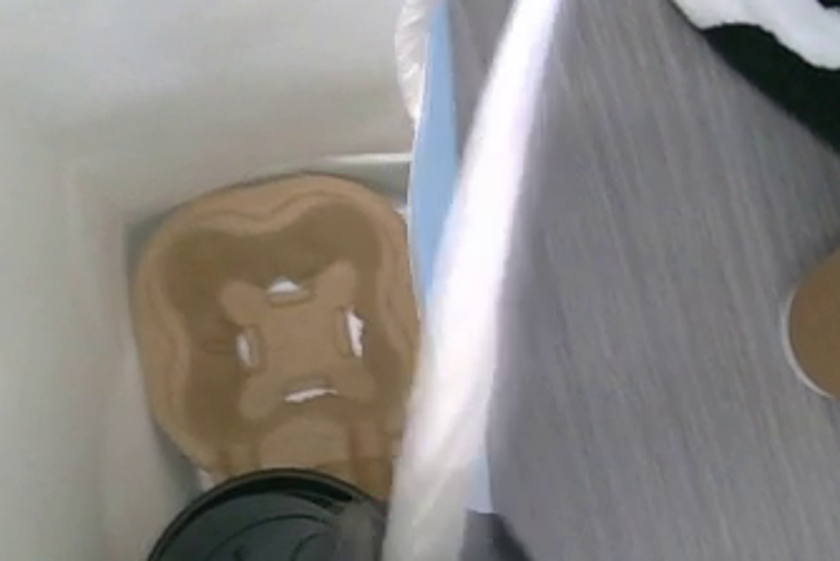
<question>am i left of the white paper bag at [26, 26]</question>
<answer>No</answer>
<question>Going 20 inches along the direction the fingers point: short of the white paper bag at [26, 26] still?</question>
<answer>No</answer>
